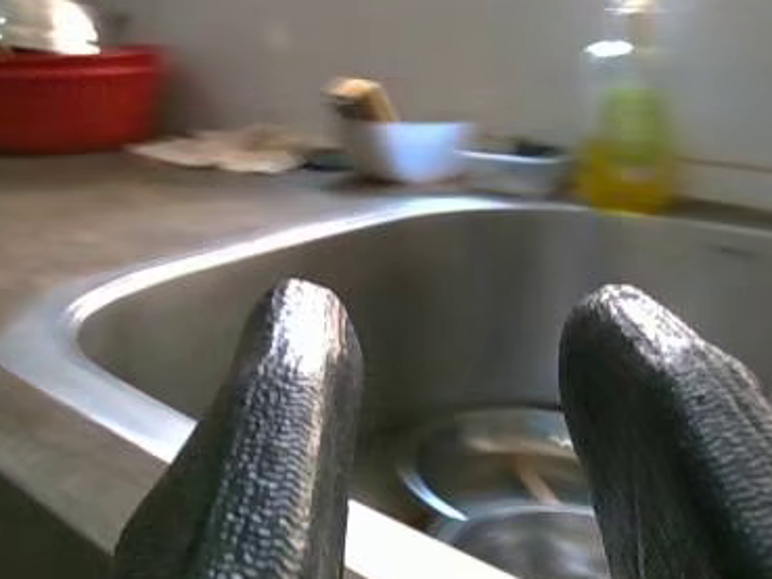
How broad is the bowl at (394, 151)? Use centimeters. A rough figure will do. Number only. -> 5
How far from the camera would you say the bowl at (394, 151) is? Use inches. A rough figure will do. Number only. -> 29
